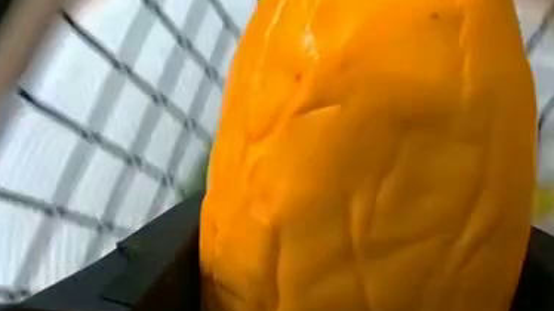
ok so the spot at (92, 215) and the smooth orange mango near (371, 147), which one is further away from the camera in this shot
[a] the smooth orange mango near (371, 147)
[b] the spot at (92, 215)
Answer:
[b]
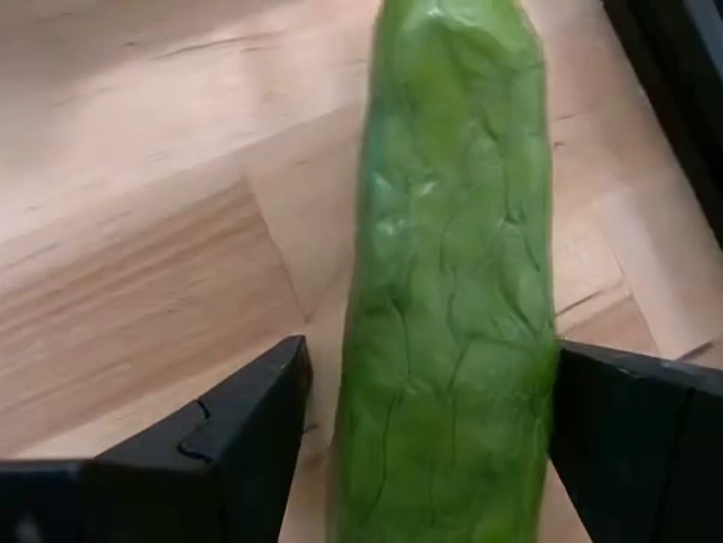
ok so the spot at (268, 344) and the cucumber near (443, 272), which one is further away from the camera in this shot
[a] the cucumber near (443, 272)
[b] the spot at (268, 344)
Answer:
[b]
